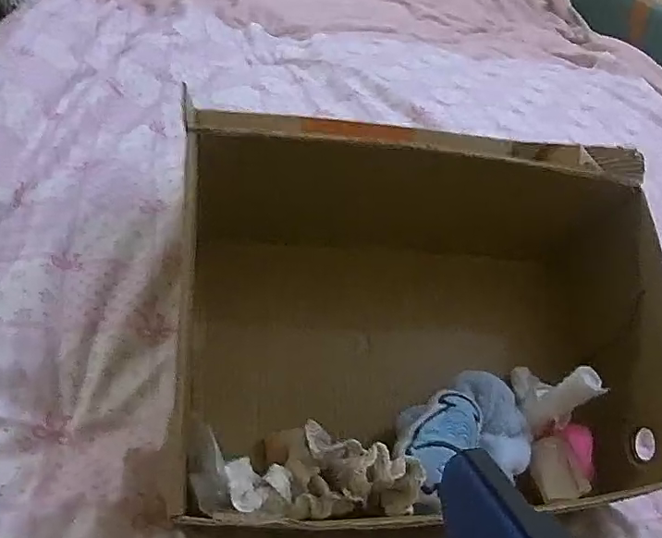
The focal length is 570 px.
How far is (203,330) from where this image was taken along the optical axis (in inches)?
12.78

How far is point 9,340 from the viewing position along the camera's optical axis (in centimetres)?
30.6

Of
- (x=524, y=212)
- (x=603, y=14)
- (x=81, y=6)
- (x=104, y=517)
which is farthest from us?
(x=603, y=14)

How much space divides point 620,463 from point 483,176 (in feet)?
0.662

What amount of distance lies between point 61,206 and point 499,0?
123.0 centimetres

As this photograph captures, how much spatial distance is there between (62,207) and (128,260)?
7.8 cm

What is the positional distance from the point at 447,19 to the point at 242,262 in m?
1.024

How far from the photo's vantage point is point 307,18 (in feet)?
3.247

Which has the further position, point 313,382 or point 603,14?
point 603,14

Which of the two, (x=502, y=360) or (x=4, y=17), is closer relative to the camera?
(x=502, y=360)

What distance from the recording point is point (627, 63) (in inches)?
41.02

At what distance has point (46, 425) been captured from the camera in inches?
11.24

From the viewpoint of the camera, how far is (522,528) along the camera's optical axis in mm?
80

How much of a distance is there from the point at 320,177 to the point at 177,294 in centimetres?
13.7

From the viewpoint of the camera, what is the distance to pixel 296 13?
100.8cm

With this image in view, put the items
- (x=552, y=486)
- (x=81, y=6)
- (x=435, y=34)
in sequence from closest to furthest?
(x=552, y=486), (x=81, y=6), (x=435, y=34)

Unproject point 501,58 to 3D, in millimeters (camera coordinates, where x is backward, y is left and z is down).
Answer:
(-1024, -346, -400)

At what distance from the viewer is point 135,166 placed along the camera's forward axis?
47.0 cm

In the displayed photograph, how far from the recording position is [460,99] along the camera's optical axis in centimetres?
76.2

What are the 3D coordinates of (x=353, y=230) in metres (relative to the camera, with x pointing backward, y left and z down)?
(-0.355, -0.014, -0.024)

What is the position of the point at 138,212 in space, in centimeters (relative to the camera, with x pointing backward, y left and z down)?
(-42.6, 15.0, -4.5)

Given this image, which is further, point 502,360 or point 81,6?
point 81,6

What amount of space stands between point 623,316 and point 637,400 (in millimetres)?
54
